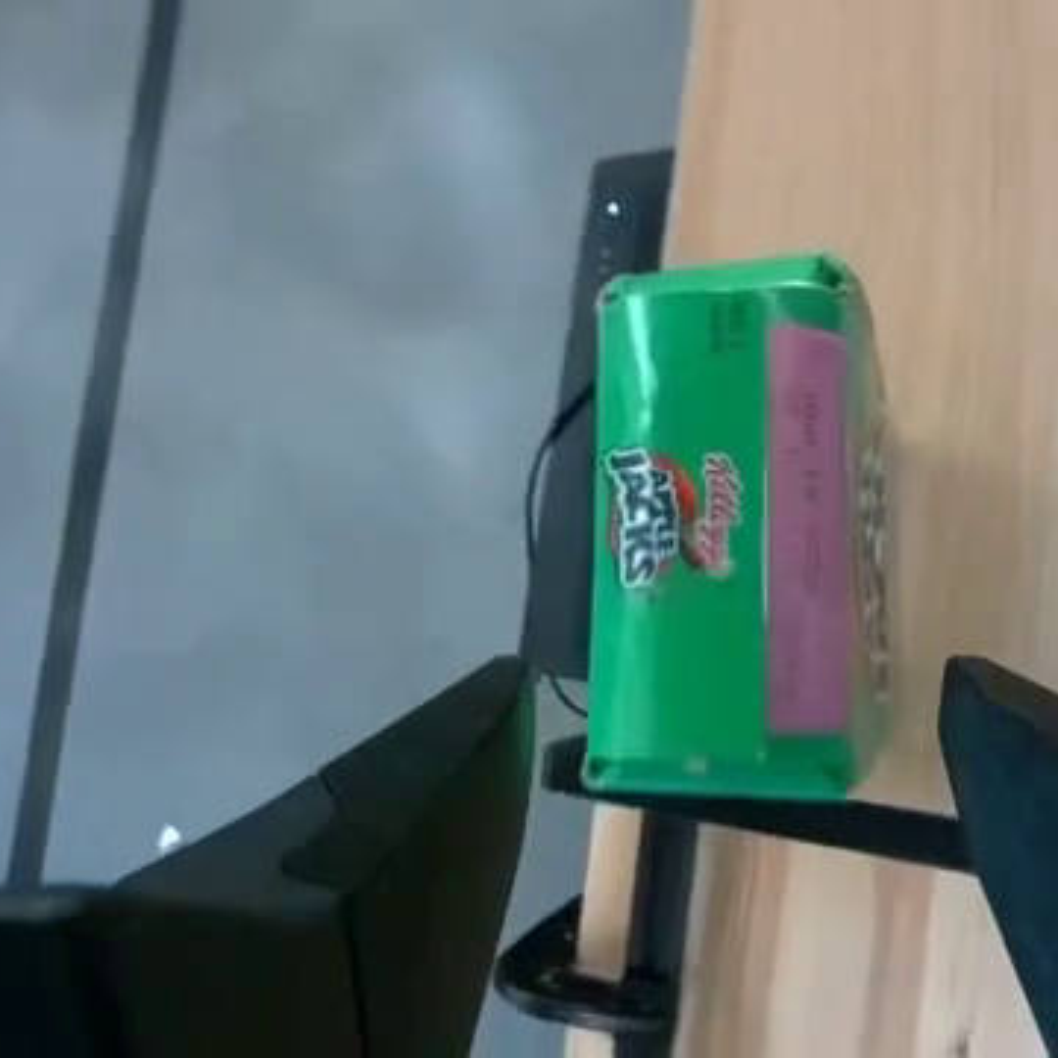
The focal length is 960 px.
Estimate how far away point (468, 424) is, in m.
1.43
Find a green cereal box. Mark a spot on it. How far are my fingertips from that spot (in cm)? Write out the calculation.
Where the fingertips would meet: pixel (753, 703), depth ≈ 11.0 cm
Green cereal box: pixel (739, 509), depth ≈ 12.5 cm
Ahead = object depth - fingertip depth = 12.5 - 11.0 = 1.5 cm
Right of the fingertips ≈ 0.0 cm
Down from the fingertips ≈ -2.3 cm
Distance = √(ahead² + right² + down²) = √(1.5² + 0.0² + (-2.3)²) = 2.7 cm
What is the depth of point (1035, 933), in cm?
8.5
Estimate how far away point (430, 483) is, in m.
1.44
